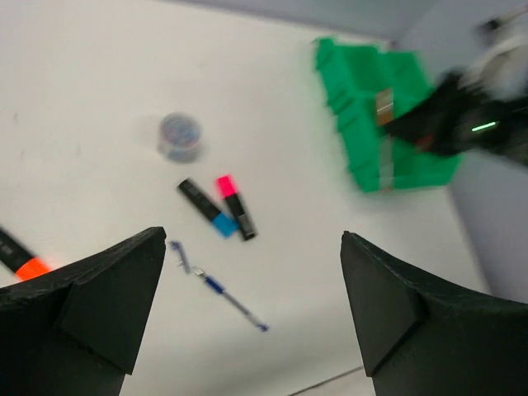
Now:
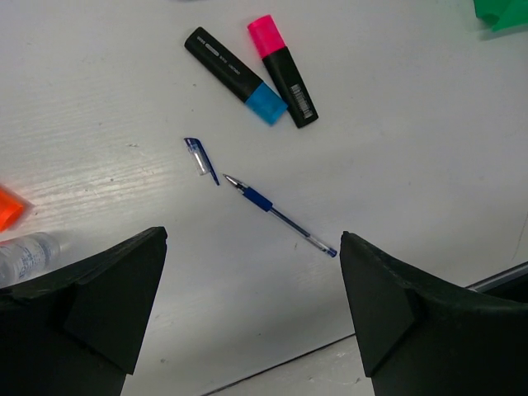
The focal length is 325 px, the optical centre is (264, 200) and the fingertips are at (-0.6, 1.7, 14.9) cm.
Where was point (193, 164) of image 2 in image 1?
[173, 258]
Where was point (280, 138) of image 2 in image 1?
[231, 246]
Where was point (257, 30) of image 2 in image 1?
[222, 182]
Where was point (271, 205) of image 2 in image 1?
[223, 289]
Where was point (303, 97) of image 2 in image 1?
[247, 222]
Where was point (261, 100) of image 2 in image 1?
[220, 222]
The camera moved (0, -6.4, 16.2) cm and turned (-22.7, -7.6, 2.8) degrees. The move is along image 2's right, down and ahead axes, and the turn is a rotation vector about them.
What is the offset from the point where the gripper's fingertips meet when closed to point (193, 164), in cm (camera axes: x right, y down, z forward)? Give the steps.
Match in image 1: (173, 258)
Lens distortion: small
Corrected for the turn = (173, 258) rotated by (22.7, 7.6, -2.8) degrees = (218, 131)
Disparity in y = 131 - 164 = -33 px
Pixels from centre = 131 - 200 = -69 px
Depth = (focal length × move down - pixels from centre × move ahead) / disparity = (325 × (-6.4) - (-69) × 16.2) / (-33) = (-2080 - (-1117.8)) / (-33) = -962.2 / (-33) = 29.2 cm
Right of the camera = (x - centre x) × depth / focal length = (193 - 264) × 29.2 / 325 = -6.4 cm
Down from the camera = (y - centre y) × depth / focal length = (164 - 200) × 29.2 / 325 = -3.2 cm
From the fingertips = (right, down, depth) - fingertips = (-6.4, -3.2, 29.2) - (-0.6, 1.7, 14.9) = (-5.8, -4.9, 14.3) cm
Would closing now pinch that exact spot? no
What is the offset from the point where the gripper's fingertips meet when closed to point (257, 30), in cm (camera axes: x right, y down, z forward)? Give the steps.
Match in image 1: (222, 182)
Lens distortion: small, but the point shifts too little to triangulate reliably
Depth by eye ≈ 29.0 cm
Right of the camera = (x - centre x) × depth / focal length = (257 - 264) × 29.0 / 325 = -0.6 cm
Down from the camera = (y - centre y) × depth / focal length = (30 - 200) × 29.0 / 325 = -15.2 cm
From the fingertips = (right, down, depth) - fingertips = (-0.6, -15.2, 29.0) - (-0.6, 1.7, 14.9) = (0.0, -16.9, 14.1) cm
Would closing now pinch that exact spot? no
